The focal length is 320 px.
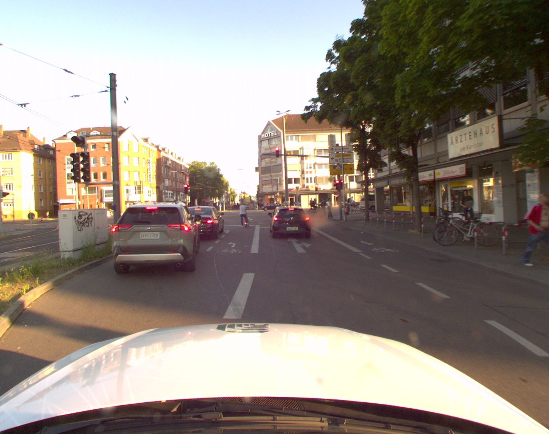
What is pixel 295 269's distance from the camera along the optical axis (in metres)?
7.79

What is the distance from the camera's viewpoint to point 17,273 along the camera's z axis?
23.7ft

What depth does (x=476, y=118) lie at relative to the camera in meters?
17.4

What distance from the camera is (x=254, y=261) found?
882cm

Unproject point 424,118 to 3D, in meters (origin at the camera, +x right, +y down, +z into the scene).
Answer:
(4.93, -3.26, 11.19)

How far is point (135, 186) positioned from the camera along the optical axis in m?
66.3

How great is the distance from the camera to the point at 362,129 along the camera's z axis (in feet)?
72.8

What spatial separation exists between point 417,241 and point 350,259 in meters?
4.24

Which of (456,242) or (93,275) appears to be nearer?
(93,275)

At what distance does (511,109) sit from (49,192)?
3406 inches

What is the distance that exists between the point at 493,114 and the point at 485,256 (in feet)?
34.0

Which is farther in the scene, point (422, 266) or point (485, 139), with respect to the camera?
point (485, 139)

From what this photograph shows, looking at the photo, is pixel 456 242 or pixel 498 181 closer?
pixel 456 242

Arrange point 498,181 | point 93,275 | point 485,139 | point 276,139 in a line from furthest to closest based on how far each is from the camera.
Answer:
point 276,139
point 498,181
point 485,139
point 93,275

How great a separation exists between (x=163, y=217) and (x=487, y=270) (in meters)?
7.59

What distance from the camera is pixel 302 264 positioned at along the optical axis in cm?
836

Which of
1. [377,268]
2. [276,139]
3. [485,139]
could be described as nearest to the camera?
[377,268]

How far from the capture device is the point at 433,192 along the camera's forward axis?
23014 mm

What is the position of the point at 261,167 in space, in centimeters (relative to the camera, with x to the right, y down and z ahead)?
(-345, -1118, 7316)

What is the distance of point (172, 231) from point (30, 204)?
7799 centimetres

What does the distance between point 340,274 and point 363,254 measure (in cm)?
290

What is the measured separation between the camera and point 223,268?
313 inches

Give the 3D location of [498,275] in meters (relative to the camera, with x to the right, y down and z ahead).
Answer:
(4.49, 1.17, 7.14)
